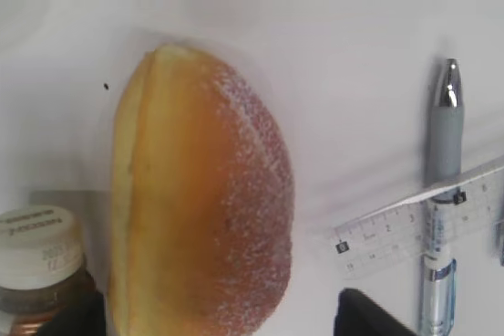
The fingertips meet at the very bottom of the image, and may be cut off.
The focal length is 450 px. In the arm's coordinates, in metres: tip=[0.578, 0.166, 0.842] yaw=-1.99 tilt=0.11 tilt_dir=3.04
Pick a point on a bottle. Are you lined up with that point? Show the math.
Bottle: pixel (33, 244)
Going straight down, the gripper lands at: (219, 289)
Error right in the picture: about -0.059 m
Error up in the picture: about 0.005 m
Picture right, in the arm's axes = (cos(yaw), sin(yaw)) = (cos(-1.99), sin(-1.99)) = (-0.407, -0.913)
Picture up, in the arm's axes = (-sin(yaw), cos(yaw)) = (0.913, -0.407)
Move = error right * picture right + error up * picture up = -0.059 * (-0.407, -0.913) + 0.005 * (0.913, -0.407) = (0.029, 0.052) m
New position = tip + move = (0.578, 0.166) + (0.029, 0.052) = (0.607, 0.218) m
Distance to move = sqrt(0.029^2 + 0.052^2) = 0.060 m
Lined up (within 0.02 m)? 0.060 >= 0.02, so no
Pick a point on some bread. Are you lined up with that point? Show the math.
Bread: pixel (203, 182)
Going straight down, the gripper lands at: (219, 289)
Error right in the picture: about -0.005 m
Error up in the picture: about 0.033 m
Picture right, in the arm's axes = (cos(yaw), sin(yaw)) = (cos(-1.99), sin(-1.99)) = (-0.407, -0.913)
Picture up, in the arm's axes = (-sin(yaw), cos(yaw)) = (0.913, -0.407)
Move = error right * picture right + error up * picture up = -0.005 * (-0.407, -0.913) + 0.033 * (0.913, -0.407) = (0.032, -0.009) m
New position = tip + move = (0.578, 0.166) + (0.032, -0.009) = (0.610, 0.157) m
Distance to move = sqrt(0.032^2 + (-0.009)^2) = 0.033 m
Lined up (within 0.02 m)? 0.033 >= 0.02, so no
